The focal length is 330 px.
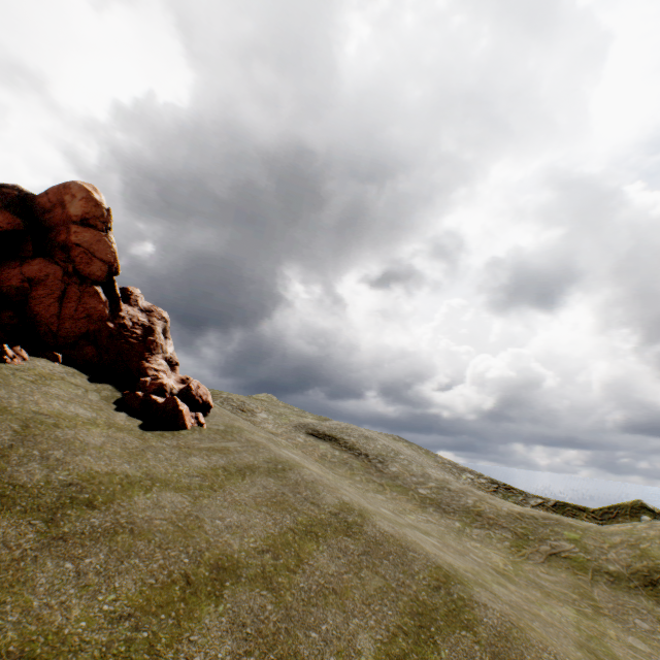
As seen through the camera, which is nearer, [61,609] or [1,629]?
[1,629]

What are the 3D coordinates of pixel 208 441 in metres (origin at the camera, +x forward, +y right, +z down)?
(11.90, -4.37, 4.03)

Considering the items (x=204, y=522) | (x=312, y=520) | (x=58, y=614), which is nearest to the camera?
(x=58, y=614)

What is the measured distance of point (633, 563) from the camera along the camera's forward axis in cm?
1836

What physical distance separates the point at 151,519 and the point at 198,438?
487cm

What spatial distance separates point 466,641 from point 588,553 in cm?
1929

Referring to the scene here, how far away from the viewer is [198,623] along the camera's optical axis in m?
5.40

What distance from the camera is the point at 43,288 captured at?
42.9ft

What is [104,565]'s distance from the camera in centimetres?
570

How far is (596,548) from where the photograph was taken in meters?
20.1

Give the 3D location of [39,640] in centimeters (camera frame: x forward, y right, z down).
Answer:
(439, -386, 413)

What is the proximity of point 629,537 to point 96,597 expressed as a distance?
28539 millimetres

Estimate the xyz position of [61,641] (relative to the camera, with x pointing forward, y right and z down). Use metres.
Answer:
(4.46, -3.63, 4.22)

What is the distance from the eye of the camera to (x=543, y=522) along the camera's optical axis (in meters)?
22.8

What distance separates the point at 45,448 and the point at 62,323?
804 cm

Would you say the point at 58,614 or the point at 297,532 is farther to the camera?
the point at 297,532

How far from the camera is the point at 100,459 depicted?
26.8ft

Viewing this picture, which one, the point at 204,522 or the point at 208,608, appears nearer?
the point at 208,608

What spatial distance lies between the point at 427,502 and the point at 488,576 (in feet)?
42.0

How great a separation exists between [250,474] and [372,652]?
19.3 ft

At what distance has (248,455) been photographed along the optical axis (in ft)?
39.0

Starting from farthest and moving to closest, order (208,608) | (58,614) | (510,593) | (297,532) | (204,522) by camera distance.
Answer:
1. (510,593)
2. (297,532)
3. (204,522)
4. (208,608)
5. (58,614)

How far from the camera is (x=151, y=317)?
17.7 metres
